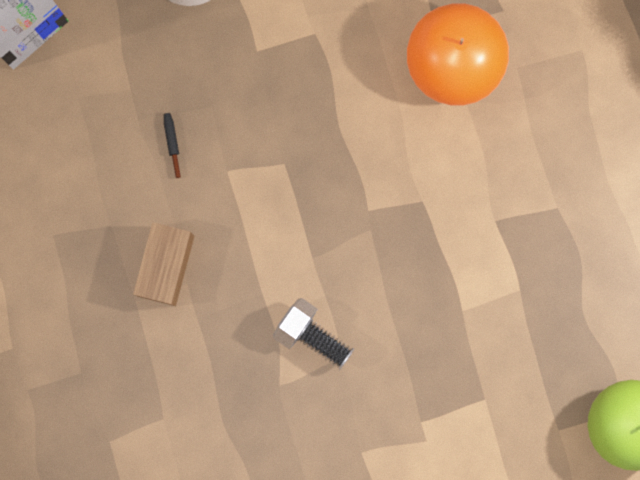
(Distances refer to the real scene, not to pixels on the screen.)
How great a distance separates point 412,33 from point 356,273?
0.180m

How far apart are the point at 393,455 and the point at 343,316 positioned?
4.23 inches

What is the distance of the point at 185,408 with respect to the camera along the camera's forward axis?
1032 millimetres

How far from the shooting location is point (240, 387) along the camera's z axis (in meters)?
1.033

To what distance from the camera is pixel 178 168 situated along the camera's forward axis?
3.431 ft

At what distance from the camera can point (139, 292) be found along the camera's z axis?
1.015 m

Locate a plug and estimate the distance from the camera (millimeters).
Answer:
(172, 142), 1046 millimeters

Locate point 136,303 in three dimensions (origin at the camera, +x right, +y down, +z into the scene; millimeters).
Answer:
(-136, 47, 1041)

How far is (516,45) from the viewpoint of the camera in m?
1.055

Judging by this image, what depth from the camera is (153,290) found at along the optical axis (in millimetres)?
1015

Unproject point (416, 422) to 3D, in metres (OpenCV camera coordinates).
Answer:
(0.070, 0.133, 1.027)

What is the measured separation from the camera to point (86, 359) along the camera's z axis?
1.038 meters

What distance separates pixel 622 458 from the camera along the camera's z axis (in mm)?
973

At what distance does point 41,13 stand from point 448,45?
0.292 metres

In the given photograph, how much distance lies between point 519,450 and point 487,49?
0.951ft

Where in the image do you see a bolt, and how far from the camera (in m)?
(309, 333), 1.013 m

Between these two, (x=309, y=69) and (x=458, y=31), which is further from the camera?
(x=309, y=69)

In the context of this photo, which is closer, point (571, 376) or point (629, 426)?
point (629, 426)
